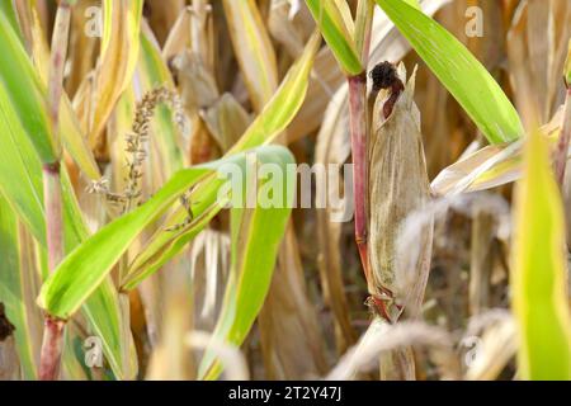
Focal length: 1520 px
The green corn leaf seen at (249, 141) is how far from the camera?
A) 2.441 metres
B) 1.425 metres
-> B) 1.425 metres
